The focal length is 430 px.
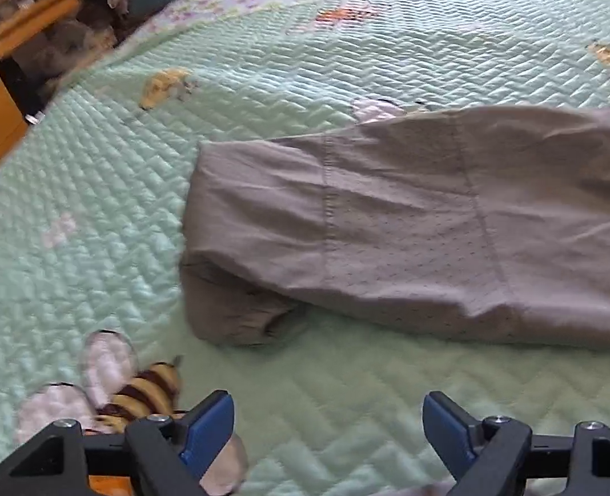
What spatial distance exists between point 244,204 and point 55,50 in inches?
84.78

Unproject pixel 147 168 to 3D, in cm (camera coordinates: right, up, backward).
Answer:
(-15.7, 8.2, -40.1)

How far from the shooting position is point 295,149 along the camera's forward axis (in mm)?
308

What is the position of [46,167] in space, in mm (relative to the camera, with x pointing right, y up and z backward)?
(-341, 115, -485)

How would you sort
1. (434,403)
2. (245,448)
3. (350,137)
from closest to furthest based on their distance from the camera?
(434,403) → (245,448) → (350,137)

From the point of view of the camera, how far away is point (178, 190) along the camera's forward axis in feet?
1.179

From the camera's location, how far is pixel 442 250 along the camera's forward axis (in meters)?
0.236

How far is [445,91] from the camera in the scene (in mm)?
381

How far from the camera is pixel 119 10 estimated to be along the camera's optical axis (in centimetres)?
183.0

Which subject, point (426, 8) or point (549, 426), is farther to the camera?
point (426, 8)

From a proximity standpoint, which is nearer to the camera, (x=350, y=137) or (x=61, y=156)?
(x=350, y=137)

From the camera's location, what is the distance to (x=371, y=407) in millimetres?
187

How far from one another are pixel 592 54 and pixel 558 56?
0.205 feet

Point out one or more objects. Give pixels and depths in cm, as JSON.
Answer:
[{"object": "bedspread", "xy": [267, 75], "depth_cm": 48.3}]

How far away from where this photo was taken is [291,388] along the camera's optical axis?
0.204m

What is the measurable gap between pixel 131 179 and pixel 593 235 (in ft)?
1.289

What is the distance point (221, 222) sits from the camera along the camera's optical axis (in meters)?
0.233

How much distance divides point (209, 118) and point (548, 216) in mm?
343
